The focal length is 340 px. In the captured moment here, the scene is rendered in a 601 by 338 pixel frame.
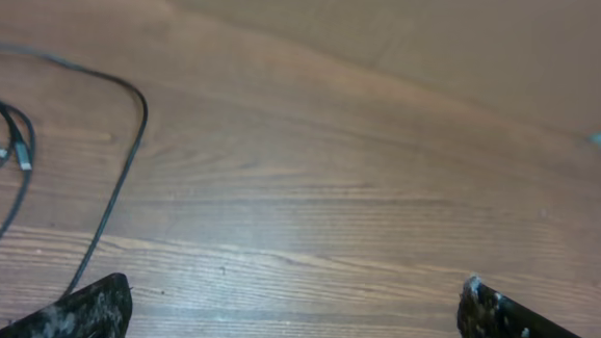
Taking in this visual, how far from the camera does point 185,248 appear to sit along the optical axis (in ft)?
1.268

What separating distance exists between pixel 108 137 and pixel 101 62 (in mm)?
110

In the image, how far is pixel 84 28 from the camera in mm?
448

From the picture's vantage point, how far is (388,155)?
578 millimetres

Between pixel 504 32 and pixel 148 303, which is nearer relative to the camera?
pixel 148 303

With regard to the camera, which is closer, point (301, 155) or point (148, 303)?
point (148, 303)

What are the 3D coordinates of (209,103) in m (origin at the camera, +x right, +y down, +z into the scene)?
(-0.129, -0.092, 0.479)

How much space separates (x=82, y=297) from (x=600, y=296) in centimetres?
88.5

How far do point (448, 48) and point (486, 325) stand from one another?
64.3 centimetres

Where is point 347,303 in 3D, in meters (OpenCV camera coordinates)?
(0.062, 0.176, 0.437)

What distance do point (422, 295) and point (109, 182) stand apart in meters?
0.444

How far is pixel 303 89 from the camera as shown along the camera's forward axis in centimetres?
56.1

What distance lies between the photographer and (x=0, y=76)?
0.382m

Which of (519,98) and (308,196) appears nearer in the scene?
(308,196)

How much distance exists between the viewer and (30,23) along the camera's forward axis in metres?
0.423

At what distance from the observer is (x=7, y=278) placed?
312 mm

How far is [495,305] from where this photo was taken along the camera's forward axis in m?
0.077
